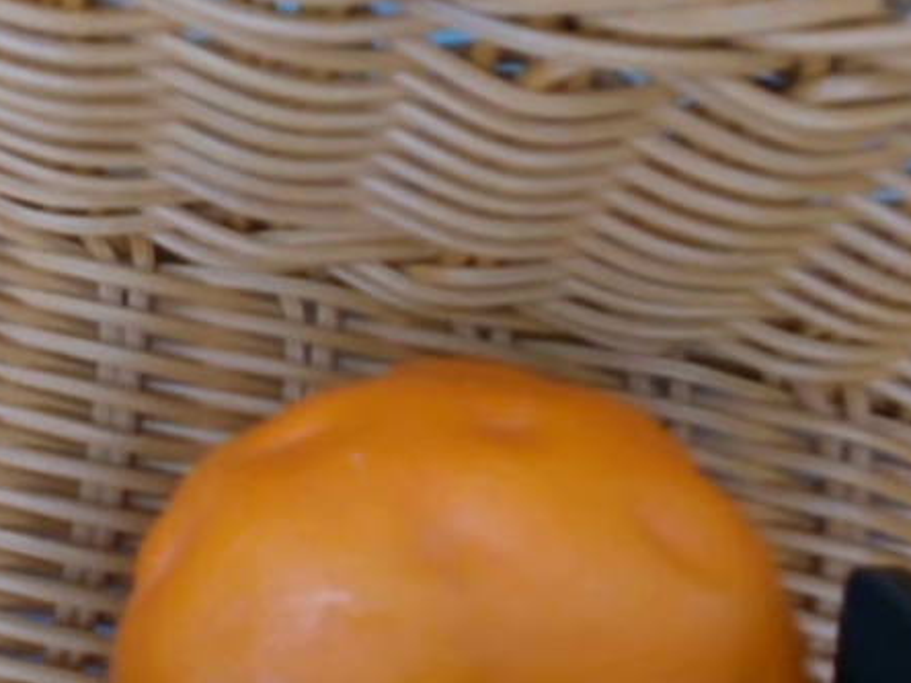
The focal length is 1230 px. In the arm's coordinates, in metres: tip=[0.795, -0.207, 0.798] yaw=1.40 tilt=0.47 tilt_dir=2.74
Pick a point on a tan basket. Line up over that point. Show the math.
Tan basket: pixel (70, 148)
Going straight down, the gripper lands at: (351, 649)
Gap right in the picture ≈ -0.029 m
Gap up in the picture ≈ 0.054 m
Picture right, in the arm's axes = (cos(yaw), sin(yaw)) = (cos(1.40), sin(1.40)) = (0.170, 0.985)
Picture up, in the arm's axes = (-sin(yaw), cos(yaw)) = (-0.985, 0.170)
Move = gap right * picture right + gap up * picture up = -0.029 * (0.170, 0.985) + 0.054 * (-0.985, 0.170) = (-0.058, -0.019) m
New position = tip + move = (0.795, -0.207) + (-0.058, -0.019) = (0.737, -0.226) m
Distance to move = sqrt((-0.058)^2 + (-0.019)^2) = 0.061 m
Lined up to begin with (within 0.02 m)? 0.061 >= 0.02, so no
